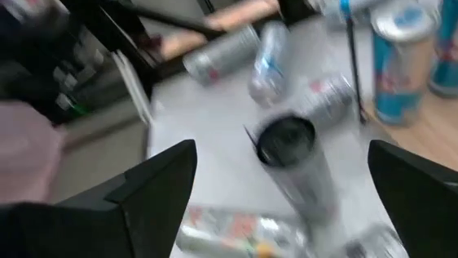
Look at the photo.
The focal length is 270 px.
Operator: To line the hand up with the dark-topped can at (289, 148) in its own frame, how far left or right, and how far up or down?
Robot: Move 15 millimeters to the right and 51 millimeters down.
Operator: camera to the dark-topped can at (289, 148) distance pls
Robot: I'd estimate 220 millimeters.
